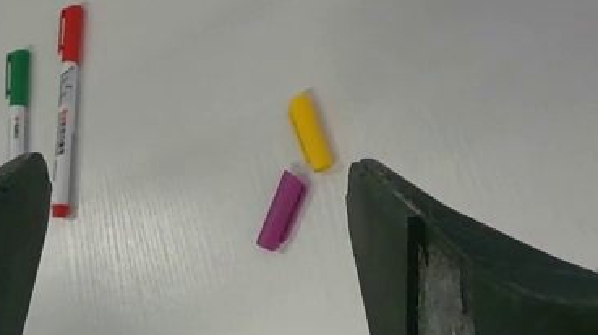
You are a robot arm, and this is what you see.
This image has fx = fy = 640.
If an object sitting exactly at the photo's centre swapped places with the red cap @ [72, 18], which way would the red cap @ [72, 18] move, right or left?
[1] left
[2] right
2
Which way would a fan aimed from the red cap @ [72, 18] at the purple cap @ [292, 188] push the air, right or left as seen by the camera?
[1] right
[2] left
1
